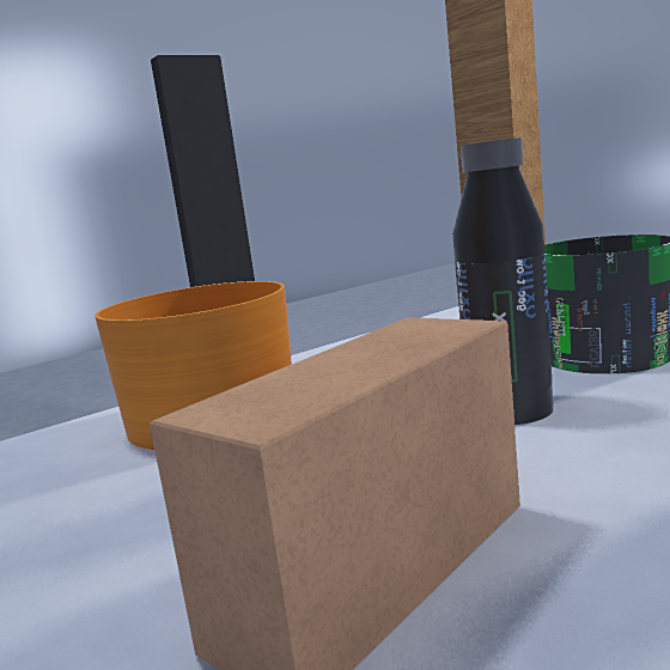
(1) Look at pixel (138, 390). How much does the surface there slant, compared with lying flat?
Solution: 87°
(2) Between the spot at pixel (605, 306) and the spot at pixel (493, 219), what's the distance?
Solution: 113 mm
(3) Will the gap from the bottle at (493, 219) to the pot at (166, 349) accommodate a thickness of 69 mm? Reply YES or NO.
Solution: YES
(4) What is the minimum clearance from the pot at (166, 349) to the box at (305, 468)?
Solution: 116 mm
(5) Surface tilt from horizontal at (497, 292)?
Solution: 90°
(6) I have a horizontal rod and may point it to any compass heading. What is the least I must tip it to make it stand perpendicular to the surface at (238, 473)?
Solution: 0°
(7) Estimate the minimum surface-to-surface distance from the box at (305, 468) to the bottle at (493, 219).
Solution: 75 mm
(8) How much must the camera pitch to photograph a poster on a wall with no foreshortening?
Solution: 13°
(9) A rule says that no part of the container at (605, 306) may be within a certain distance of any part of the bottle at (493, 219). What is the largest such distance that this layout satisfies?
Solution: 48 mm
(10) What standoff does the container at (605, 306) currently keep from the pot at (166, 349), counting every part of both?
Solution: 159 mm
